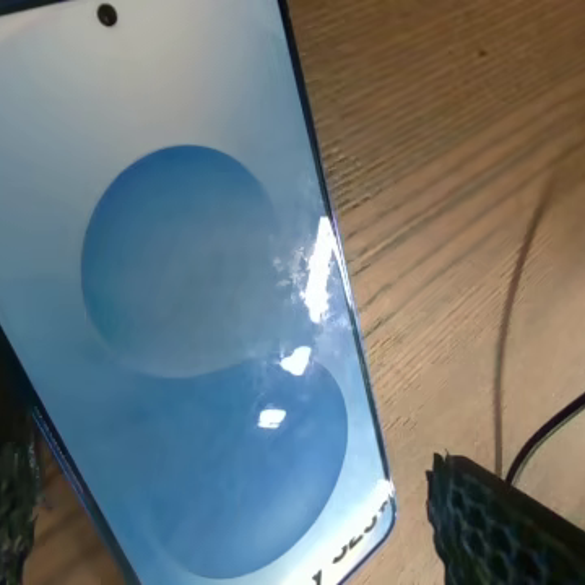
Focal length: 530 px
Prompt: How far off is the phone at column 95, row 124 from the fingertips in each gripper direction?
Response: left 23 millimetres, up 59 millimetres and forward 20 millimetres

